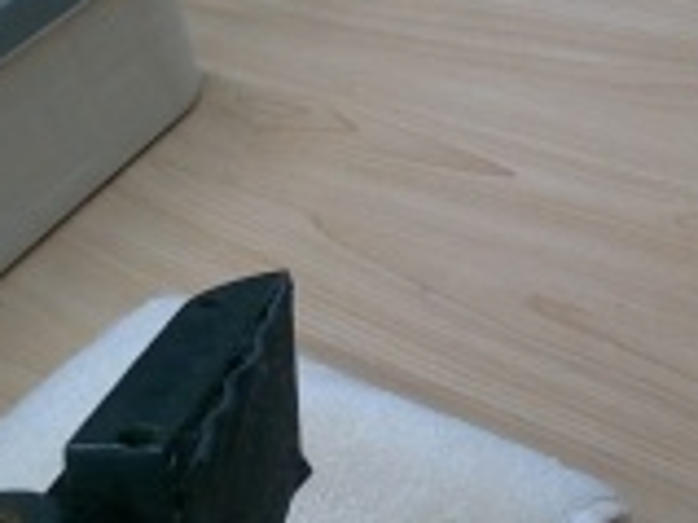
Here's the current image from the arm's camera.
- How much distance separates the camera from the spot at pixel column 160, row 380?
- 80 millimetres
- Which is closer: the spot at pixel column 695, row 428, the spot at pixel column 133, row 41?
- the spot at pixel column 695, row 428
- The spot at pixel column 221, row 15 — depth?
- 469 millimetres
